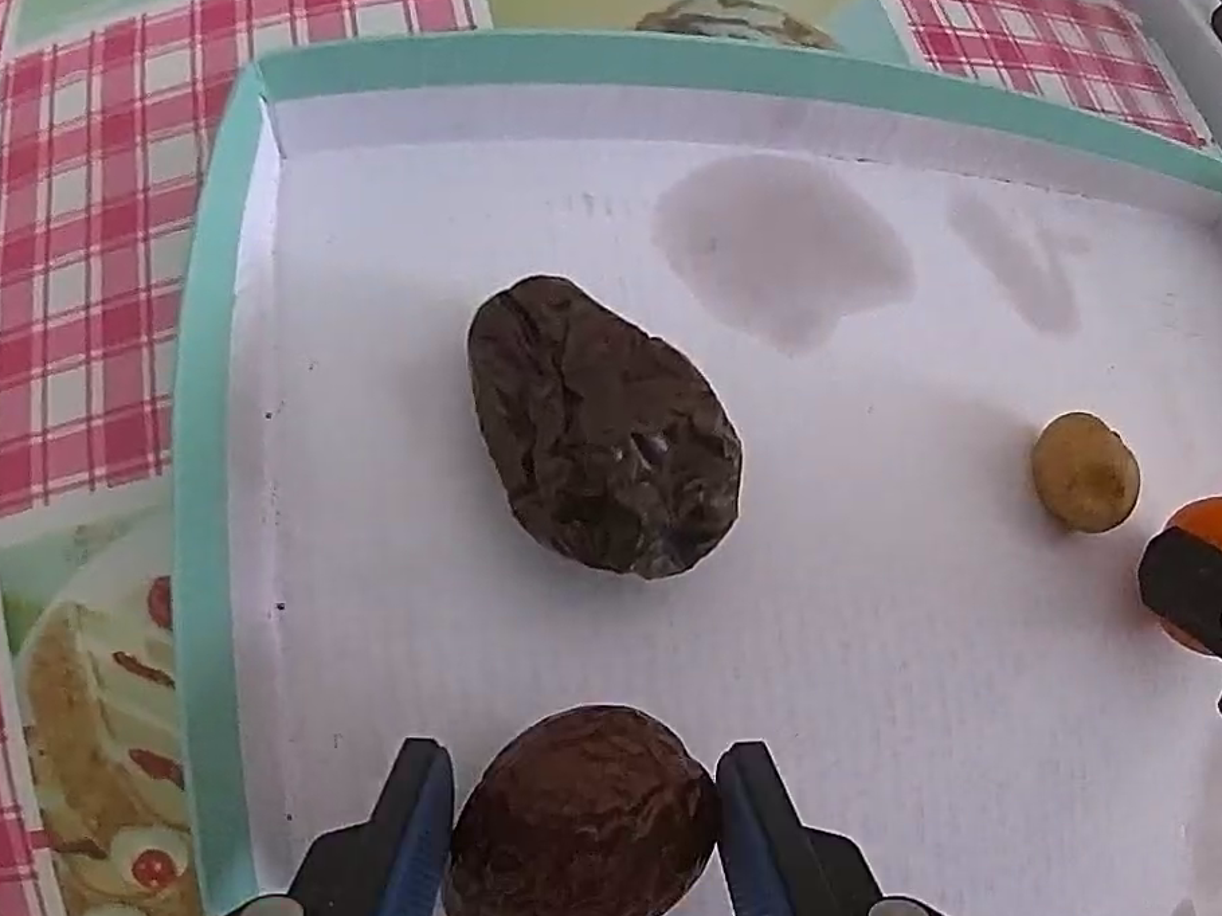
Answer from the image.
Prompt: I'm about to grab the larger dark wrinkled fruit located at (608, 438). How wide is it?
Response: Roughly 3.5 centimeters

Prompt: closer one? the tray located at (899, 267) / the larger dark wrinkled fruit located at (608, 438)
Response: The larger dark wrinkled fruit

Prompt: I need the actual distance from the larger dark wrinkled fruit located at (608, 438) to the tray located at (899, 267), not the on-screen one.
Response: Roughly 10.0 centimeters

